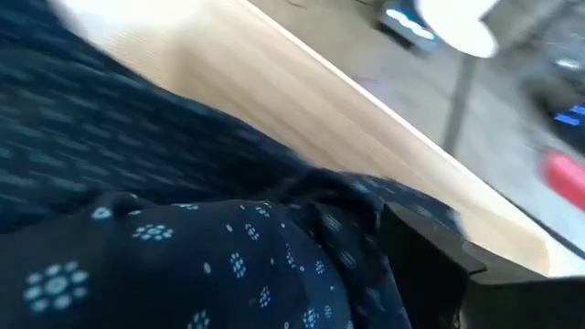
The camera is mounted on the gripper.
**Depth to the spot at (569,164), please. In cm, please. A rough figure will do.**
~232cm.

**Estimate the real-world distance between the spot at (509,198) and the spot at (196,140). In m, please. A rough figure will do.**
~2.22m.

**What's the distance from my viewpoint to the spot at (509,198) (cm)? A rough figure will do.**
~188cm.

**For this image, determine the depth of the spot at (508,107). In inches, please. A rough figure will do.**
~98in.

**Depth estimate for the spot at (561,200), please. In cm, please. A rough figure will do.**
~208cm.

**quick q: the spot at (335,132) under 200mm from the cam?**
No.

